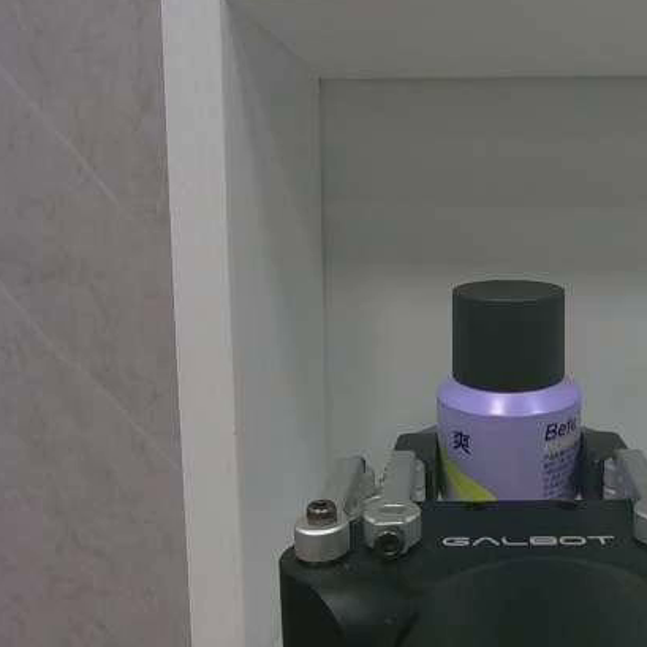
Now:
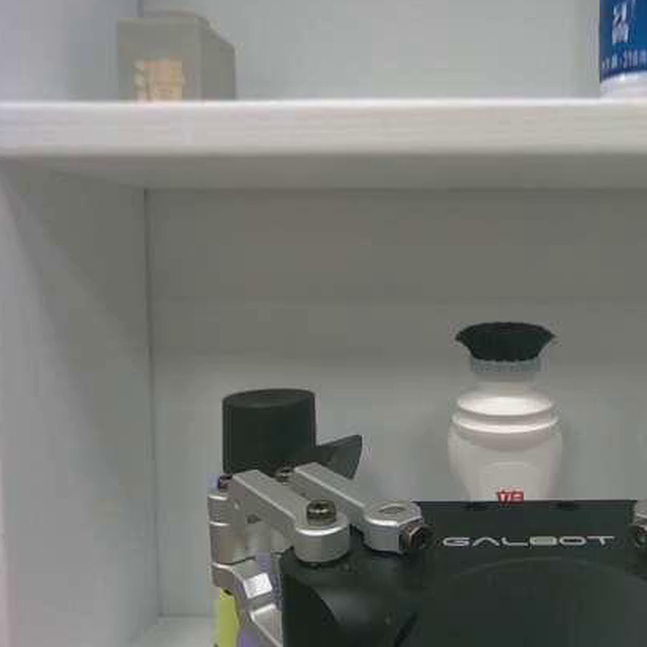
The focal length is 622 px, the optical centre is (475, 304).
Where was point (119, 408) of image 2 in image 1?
[306, 313]
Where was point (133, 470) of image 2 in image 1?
[315, 384]
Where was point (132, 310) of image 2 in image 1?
[312, 208]
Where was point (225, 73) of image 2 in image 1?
out of view
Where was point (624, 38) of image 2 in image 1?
out of view
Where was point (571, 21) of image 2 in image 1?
out of view
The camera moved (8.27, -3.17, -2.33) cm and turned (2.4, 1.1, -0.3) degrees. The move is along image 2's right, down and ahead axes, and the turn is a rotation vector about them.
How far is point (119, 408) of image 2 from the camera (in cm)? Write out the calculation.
Same point in image 1: (306, 313)
Lens distortion: small
Corrected for the turn = (306, 313) rotated by (-2.4, -1.1, 0.3) degrees = (293, 338)
Parallax in x = 293 - 119 = 174 px
Pixels from centre = 293 - 475 = -182 px
Depth = (focal length * move right - pixels from centre * move ahead) / parallax = (622 * 8.27 - (-182) * (-2.33)) / 174 = (5143.94 - 424.06) / 174 = 4719.88 / 174 = 27.1 cm
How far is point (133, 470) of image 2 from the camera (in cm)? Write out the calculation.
Same point in image 1: (315, 384)
Lens distortion: small
Corrected for the turn = (315, 384) rotated by (-2.4, -1.1, 0.3) degrees = (301, 410)
Parallax in x = 301 - 133 = 168 px
Pixels from centre = 301 - 475 = -174 px
Depth = (focal length * move right - pixels from centre * move ahead) / parallax = (622 * 8.27 - (-174) * (-2.33)) / 168 = (5143.94 - 405.42) / 168 = 4738.52 / 168 = 28.2 cm
